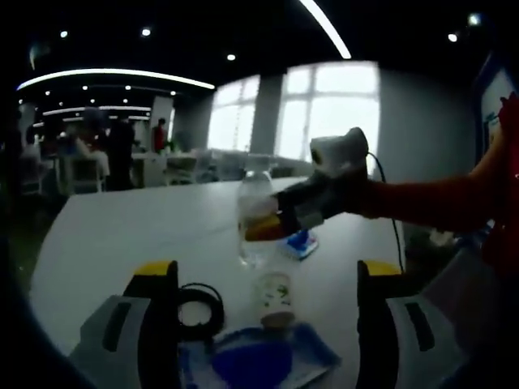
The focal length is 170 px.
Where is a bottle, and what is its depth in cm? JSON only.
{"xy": [256, 204], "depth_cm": 21.5}
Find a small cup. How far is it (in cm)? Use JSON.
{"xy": [272, 287], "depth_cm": 24.4}
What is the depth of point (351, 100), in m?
2.099
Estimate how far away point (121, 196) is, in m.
0.633
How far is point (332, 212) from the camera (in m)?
0.209
